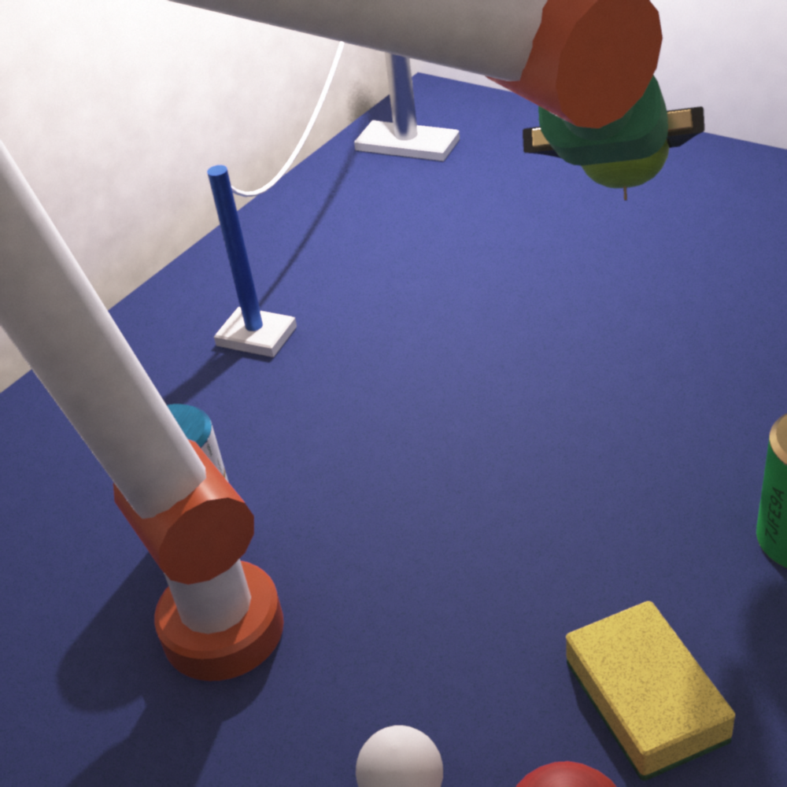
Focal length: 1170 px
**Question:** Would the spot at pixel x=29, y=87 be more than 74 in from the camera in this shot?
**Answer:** No

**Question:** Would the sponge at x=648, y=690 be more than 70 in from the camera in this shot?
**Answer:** No

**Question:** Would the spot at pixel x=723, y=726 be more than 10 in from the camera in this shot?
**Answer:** Yes

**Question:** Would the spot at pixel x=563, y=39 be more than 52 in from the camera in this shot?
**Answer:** No

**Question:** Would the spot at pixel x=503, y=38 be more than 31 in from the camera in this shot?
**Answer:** No

